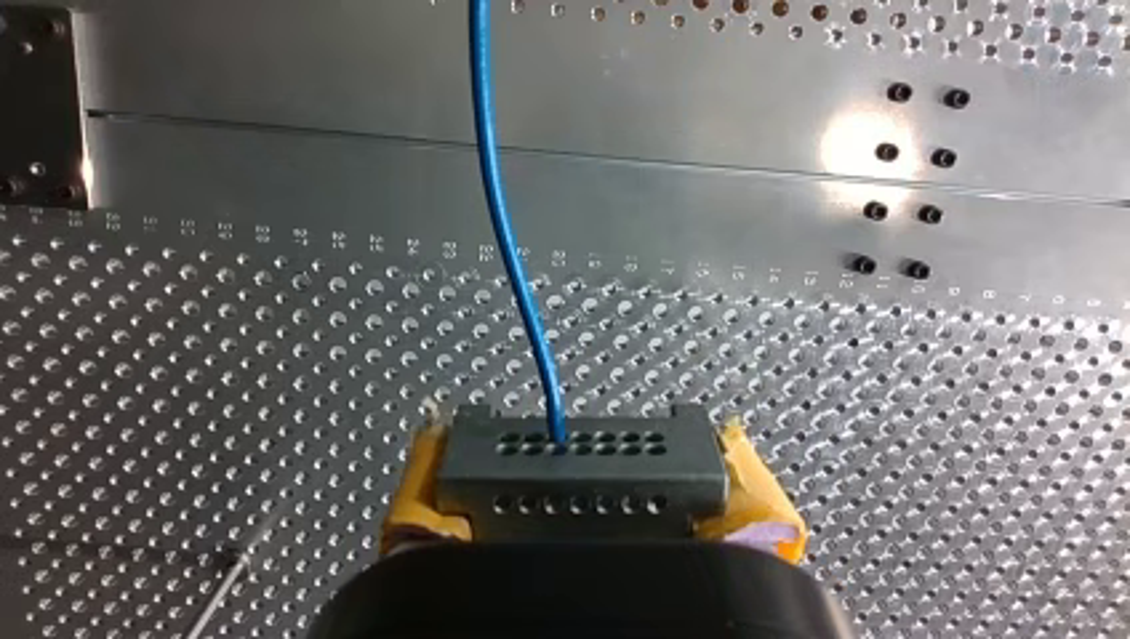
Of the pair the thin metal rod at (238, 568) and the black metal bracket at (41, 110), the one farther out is the thin metal rod.
